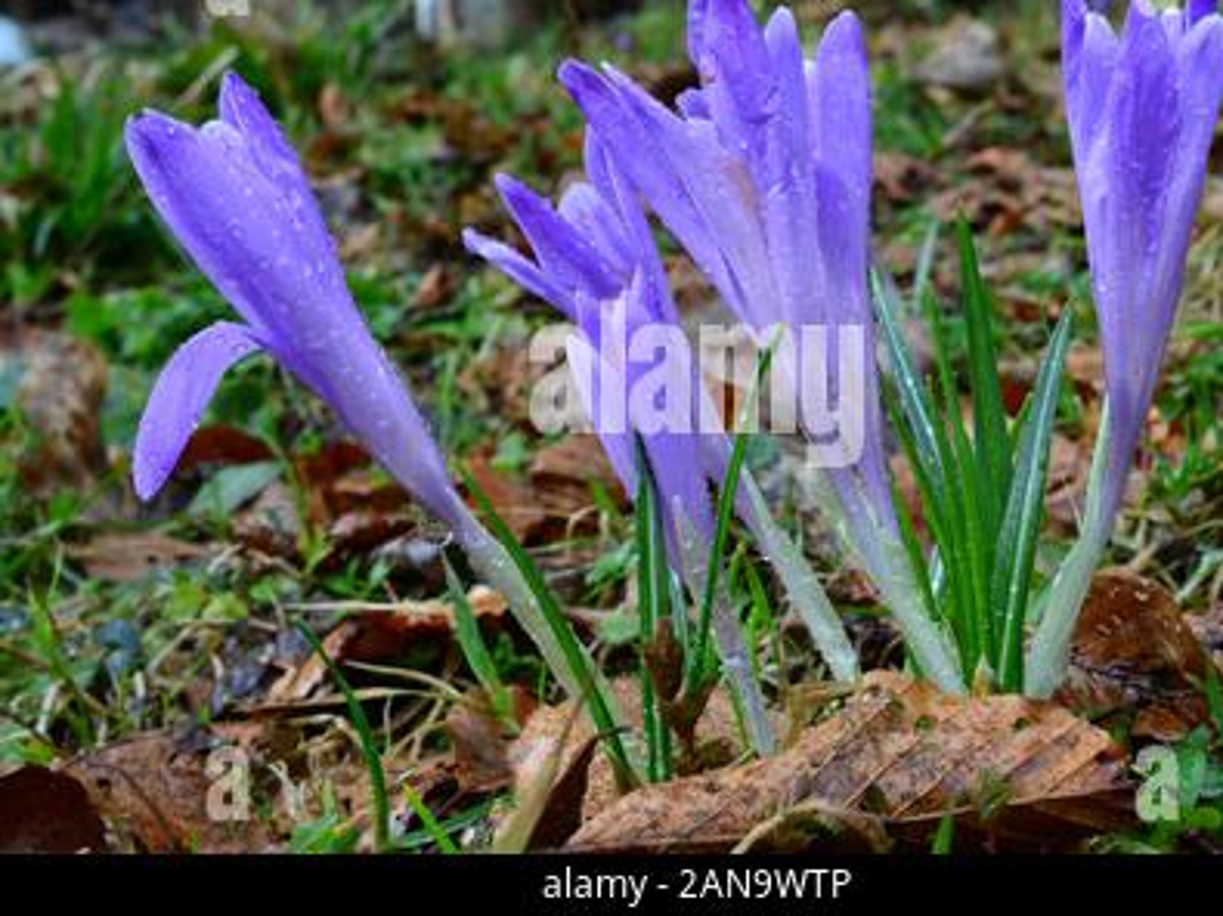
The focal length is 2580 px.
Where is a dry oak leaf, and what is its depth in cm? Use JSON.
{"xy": [896, 778], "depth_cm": 39.0}
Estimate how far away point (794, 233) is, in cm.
39.9
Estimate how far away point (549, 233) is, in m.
0.396
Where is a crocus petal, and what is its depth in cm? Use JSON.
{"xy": [791, 181], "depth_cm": 39.5}
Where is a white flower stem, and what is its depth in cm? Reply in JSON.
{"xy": [1069, 583], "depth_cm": 40.5}
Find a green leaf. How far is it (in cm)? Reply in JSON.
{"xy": [1026, 512], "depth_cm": 40.7}
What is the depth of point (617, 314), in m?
0.394
